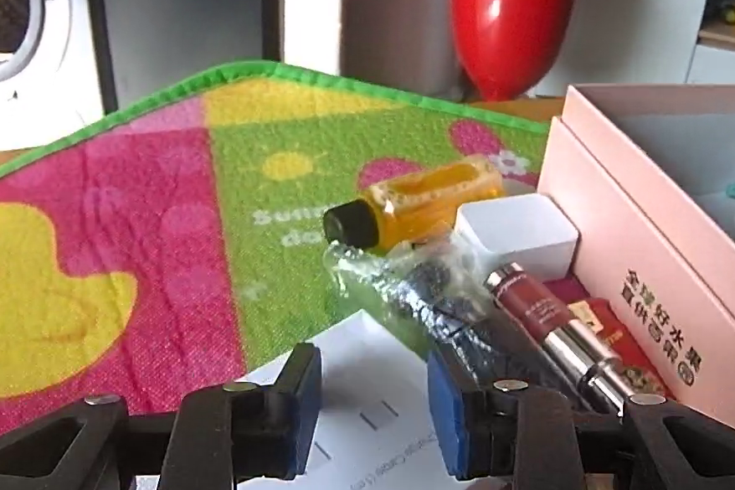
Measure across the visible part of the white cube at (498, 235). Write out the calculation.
True span ≈ 5.1 cm
Endpoints: (451, 234), (578, 237)
Span in the image = sqrt((578 - 451)^2 + (237 - 234)^2) = 127 px
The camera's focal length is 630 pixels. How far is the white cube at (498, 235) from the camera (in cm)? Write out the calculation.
Distance from the camera = focal length * true span / span in the image = 630 * 5.1 / 127 = 25.3 cm
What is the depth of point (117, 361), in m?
0.202
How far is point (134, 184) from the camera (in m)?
0.287
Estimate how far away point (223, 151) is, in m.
0.316
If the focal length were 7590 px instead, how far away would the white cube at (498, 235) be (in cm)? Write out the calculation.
Distance from the camera = focal length * true span / span in the image = 7590 * 5.1 / 127 = 304.8 cm
